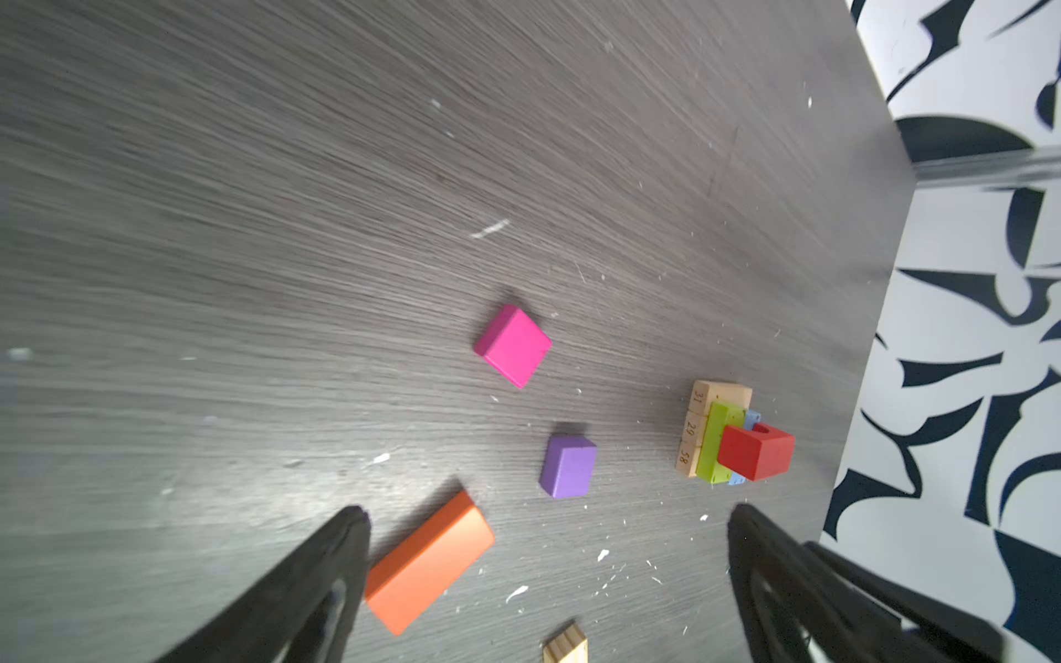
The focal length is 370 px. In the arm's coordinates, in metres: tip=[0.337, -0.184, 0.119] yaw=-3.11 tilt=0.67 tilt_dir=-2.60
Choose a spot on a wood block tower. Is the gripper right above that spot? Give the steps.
Wood block tower: pixel (703, 427)
Going straight down, the gripper lands at: (415, 399)
Offset right in the picture ~ 0.226 m
Offset up in the picture ~ -0.067 m
Picture right, in the arm's axes = (cos(yaw), sin(yaw)) = (cos(-3.11), sin(-3.11)) = (-1.000, -0.032)
Picture up, in the arm's axes = (-sin(yaw), cos(yaw)) = (0.032, -1.000)
Move = offset right * picture right + offset up * picture up = 0.226 * (-1.000, -0.032) + (-0.067) * (0.032, -1.000) = (-0.228, 0.060) m
Target = tip + move = (0.337, -0.184) + (-0.228, 0.060) = (0.109, -0.124) m
Length of the move = sqrt((-0.228)**2 + 0.060**2) = 0.236 m
Lined up (within 0.02 m)? 0.236 >= 0.02, so no
